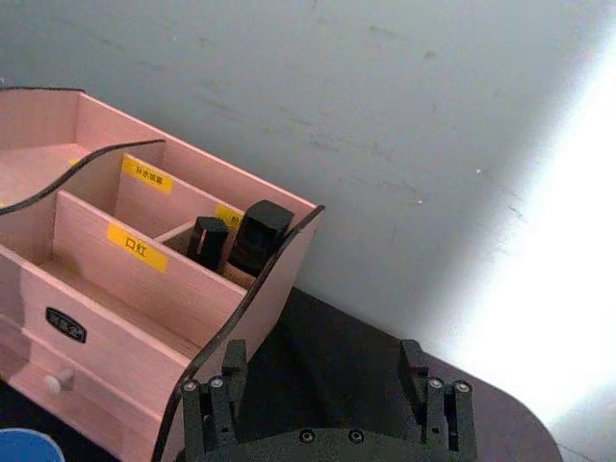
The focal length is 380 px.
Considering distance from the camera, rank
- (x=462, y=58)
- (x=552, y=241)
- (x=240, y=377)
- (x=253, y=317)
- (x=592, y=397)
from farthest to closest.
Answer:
(x=592, y=397) → (x=552, y=241) → (x=462, y=58) → (x=253, y=317) → (x=240, y=377)

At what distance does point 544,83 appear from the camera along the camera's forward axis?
333 mm

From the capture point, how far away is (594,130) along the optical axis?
0.335 metres

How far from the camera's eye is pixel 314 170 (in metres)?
0.418

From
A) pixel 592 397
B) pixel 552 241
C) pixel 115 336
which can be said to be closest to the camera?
pixel 115 336

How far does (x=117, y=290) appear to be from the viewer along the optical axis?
278 millimetres

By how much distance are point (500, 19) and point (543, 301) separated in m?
0.281

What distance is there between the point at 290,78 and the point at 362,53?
77 mm

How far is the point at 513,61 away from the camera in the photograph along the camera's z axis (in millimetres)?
333

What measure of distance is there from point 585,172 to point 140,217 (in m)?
0.406

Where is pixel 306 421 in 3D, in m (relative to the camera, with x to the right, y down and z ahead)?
(0.001, 0.151, 0.299)

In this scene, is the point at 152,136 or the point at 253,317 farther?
the point at 152,136

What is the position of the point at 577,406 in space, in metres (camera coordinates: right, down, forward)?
(0.307, 0.199, 0.426)

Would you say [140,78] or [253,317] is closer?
[253,317]

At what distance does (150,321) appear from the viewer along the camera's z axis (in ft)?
0.898

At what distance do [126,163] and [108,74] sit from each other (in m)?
0.209

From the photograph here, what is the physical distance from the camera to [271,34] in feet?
1.255

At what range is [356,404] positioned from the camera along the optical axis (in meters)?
0.332

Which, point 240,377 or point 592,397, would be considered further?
point 592,397

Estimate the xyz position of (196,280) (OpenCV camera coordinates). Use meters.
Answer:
(-0.072, 0.033, 0.249)

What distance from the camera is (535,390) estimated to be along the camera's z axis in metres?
0.432

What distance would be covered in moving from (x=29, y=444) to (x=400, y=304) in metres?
0.359

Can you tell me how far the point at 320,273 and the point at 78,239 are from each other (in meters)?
0.264
